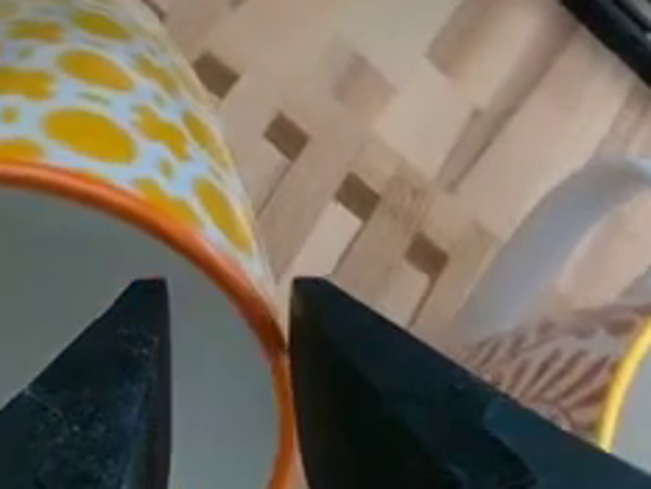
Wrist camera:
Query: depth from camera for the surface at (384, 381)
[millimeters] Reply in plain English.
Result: I'd say 82 mm.
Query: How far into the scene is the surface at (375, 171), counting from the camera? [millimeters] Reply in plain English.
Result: Depth: 272 mm.
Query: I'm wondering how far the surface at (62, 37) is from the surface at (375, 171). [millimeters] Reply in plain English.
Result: Estimated: 152 mm.
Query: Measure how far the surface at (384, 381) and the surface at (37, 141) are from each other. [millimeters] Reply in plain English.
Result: 50 mm or so.
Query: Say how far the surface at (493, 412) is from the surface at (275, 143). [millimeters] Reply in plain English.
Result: Roughly 187 mm.
